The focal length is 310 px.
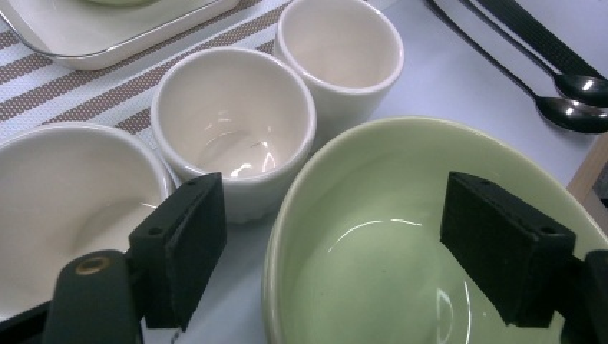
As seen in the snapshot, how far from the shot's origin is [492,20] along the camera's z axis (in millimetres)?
290

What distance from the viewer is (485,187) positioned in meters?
0.083

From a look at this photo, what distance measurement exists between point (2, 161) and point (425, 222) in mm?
169

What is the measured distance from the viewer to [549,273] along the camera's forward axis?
64 mm

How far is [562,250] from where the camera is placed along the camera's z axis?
0.205ft

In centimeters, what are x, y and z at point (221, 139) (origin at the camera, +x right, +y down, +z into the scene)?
(-4.7, -1.8, 17.7)

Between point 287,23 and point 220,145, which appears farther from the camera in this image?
point 220,145

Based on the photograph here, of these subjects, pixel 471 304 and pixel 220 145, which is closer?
pixel 471 304

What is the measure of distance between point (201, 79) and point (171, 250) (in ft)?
0.291

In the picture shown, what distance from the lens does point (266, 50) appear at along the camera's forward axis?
0.221 metres

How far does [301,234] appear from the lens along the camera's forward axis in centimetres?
12.2

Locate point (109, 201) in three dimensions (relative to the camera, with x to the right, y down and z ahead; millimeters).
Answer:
(-93, 14, 148)

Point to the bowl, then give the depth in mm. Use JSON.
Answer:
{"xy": [387, 274], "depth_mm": 149}

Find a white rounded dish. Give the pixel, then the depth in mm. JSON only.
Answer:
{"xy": [45, 178], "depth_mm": 111}

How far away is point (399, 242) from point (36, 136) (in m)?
0.152

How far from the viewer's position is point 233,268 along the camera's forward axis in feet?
0.527

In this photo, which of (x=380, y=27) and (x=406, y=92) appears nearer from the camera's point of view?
(x=380, y=27)

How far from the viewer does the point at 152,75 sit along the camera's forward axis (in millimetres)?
195

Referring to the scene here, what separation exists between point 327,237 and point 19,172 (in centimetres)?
11.7
